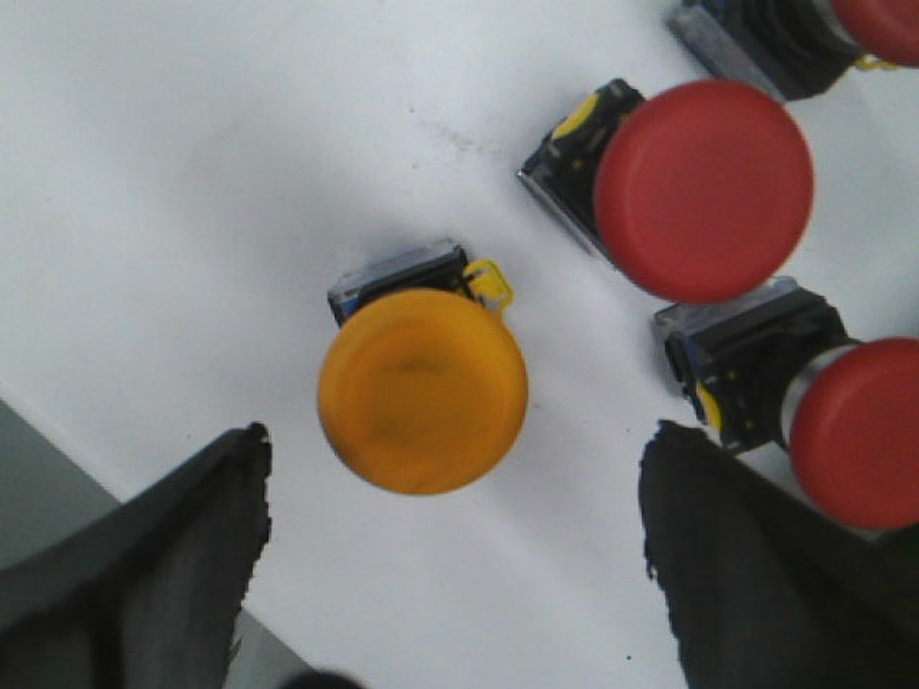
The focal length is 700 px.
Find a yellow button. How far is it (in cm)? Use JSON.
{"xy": [424, 392], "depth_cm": 12.5}
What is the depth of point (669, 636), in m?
0.230
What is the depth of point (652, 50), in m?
0.190
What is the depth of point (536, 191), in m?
0.183
